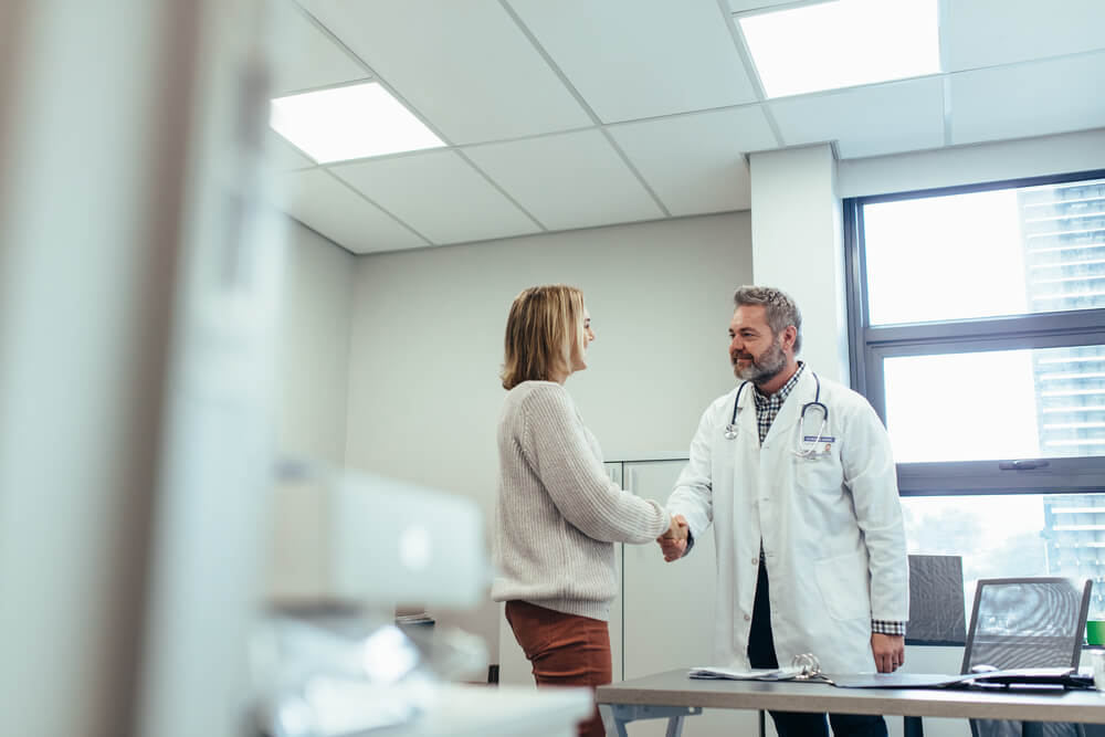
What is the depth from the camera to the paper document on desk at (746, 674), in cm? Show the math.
Edges: (688, 674), (804, 676)
True size across the view ~ 20.0 cm
Size in the image = sqrt((804 - 688)**2 + (676 - 674)**2) = 116 px
Focal length ~ 930 px
Distance = focal length * true size / size in the image = 930 * 20.0 / 116 = 160.3 cm
